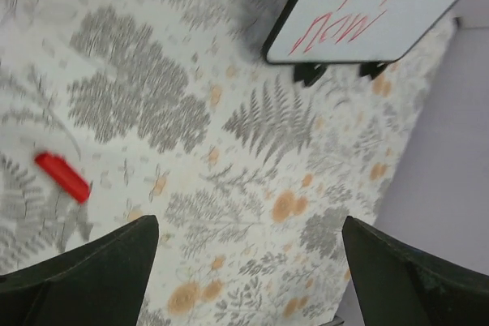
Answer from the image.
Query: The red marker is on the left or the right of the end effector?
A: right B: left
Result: B
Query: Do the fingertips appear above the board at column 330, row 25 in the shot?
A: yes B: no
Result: B
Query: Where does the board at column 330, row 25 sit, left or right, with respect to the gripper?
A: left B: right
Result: B
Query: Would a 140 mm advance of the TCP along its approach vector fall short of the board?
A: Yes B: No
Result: A
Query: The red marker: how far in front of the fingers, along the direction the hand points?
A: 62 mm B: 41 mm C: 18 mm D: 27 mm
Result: A
